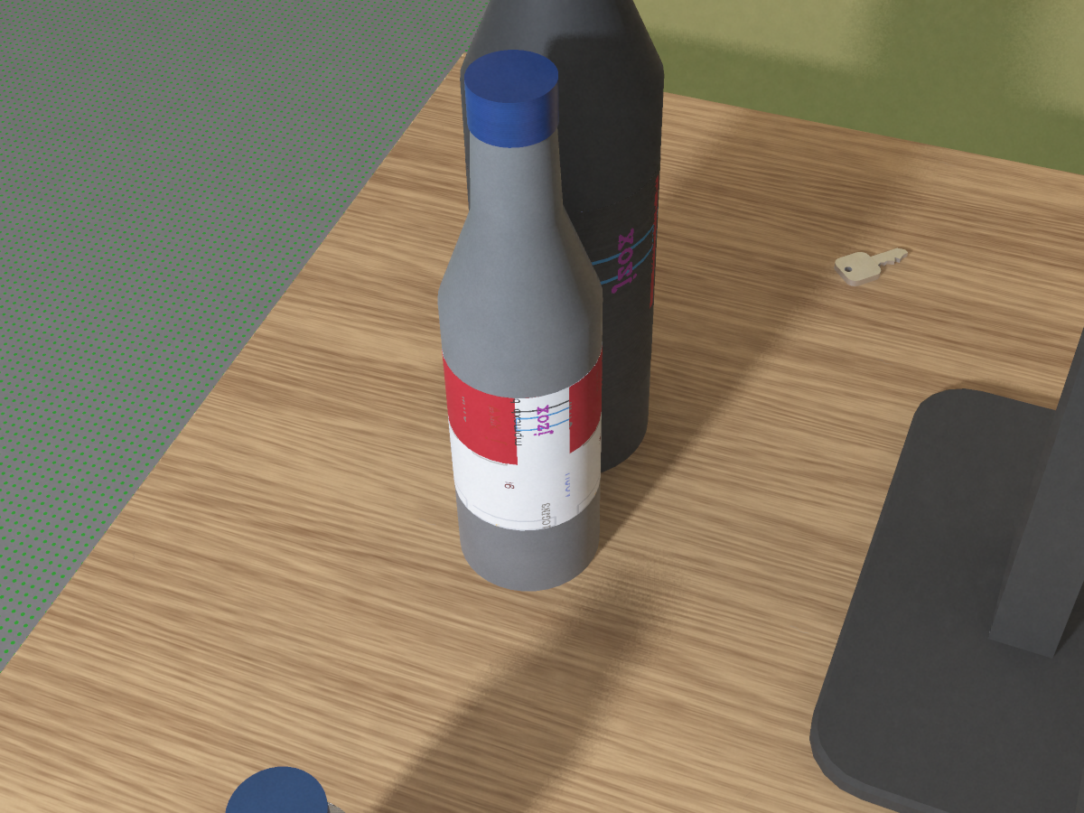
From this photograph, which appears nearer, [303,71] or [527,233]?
[527,233]

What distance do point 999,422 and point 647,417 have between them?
15.7cm

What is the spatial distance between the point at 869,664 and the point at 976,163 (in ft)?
1.149

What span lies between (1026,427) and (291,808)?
1.259 ft

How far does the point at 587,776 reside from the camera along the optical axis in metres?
0.556

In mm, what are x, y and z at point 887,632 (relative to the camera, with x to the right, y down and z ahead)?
(137, 90, 586)

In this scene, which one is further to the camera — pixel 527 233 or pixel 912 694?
pixel 912 694

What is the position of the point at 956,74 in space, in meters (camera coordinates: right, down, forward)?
(0.283, -0.227, 1.013)

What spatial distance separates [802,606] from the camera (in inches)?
23.95

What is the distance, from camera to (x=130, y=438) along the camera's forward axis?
5.494 ft

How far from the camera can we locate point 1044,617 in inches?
22.14

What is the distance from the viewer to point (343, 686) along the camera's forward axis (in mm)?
586

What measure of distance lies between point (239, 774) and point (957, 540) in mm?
304

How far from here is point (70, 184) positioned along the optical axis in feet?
6.571

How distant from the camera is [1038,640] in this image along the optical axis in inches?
22.55

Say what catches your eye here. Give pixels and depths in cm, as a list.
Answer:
- key (865,266): 74.9 cm

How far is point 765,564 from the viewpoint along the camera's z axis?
24.56 inches

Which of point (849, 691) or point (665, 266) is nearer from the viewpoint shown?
point (849, 691)
